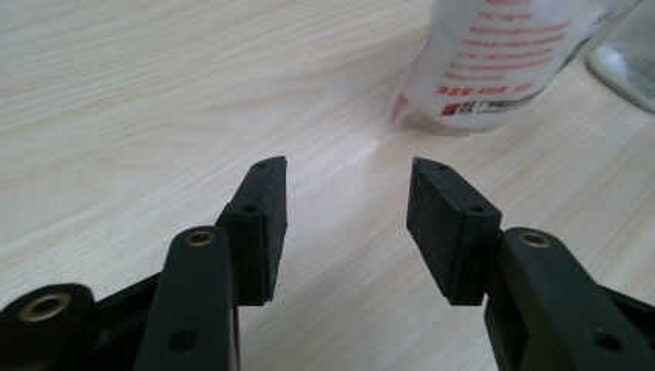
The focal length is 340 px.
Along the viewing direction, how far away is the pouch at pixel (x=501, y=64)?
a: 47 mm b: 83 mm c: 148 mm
c
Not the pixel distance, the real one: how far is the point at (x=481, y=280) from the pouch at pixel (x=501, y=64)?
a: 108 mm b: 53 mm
a
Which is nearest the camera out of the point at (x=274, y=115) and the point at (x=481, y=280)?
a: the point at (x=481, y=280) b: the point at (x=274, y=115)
a
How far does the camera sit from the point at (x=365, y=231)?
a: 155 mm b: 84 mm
a
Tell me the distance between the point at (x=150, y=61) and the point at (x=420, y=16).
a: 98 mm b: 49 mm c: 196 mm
c
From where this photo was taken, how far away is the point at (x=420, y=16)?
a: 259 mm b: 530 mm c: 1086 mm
a
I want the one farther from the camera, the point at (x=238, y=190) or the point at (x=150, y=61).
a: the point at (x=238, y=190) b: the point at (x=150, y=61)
b
